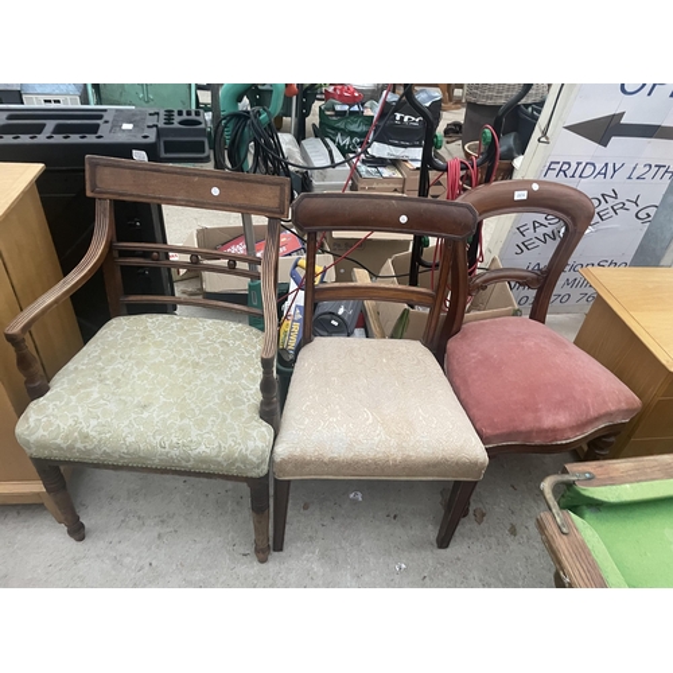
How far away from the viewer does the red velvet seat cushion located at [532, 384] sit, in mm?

1348 mm

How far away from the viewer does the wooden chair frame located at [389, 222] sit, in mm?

1310 mm

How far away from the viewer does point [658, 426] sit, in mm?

1521 mm

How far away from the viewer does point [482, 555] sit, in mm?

1483 mm

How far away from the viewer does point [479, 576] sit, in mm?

1442 mm

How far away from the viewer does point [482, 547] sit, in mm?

1501 mm

